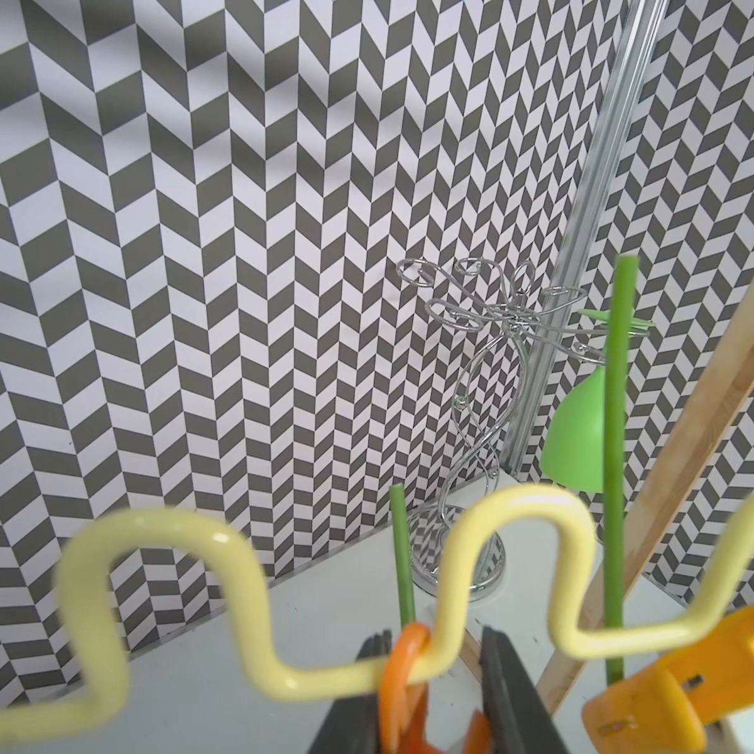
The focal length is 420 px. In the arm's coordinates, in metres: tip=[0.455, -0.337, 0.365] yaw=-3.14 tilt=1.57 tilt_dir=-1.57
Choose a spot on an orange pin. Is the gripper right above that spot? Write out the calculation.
Orange pin: pixel (399, 658)
Where the gripper would land: (414, 643)
Error right in the image ≈ -0.005 m
Error up in the image ≈ -0.013 m
Image right, in the arm's axes = (cos(yaw), sin(yaw)) = (cos(-3.14), sin(-3.14)) = (-1.000, -0.002)
Image up, in the arm's axes = (-sin(yaw), cos(yaw)) = (0.002, -1.000)
Move = error right × image right + error up × image up = -0.005 × (-1.000, -0.002) + (-0.013) × (0.002, -1.000) = (0.005, 0.013) m
Target = tip + move = (0.455, -0.337) + (0.005, 0.013) = (0.460, -0.324) m
Distance to move = √(0.005² + 0.013²) = 0.014 m
Lined up (within 0.02 m)? 0.014 < 0.02, so yes
